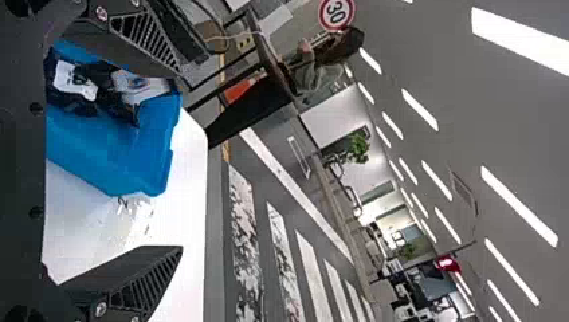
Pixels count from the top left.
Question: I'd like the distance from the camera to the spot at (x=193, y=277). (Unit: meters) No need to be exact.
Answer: About 0.51 m.

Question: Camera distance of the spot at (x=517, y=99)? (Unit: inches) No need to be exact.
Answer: 109 in, roughly.

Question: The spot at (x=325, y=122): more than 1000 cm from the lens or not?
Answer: no

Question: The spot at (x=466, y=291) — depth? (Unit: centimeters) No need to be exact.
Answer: It's roughly 615 cm from the lens.

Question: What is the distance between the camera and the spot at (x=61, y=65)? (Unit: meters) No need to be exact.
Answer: Close to 0.37 m.

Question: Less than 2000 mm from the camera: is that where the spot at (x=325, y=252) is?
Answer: no

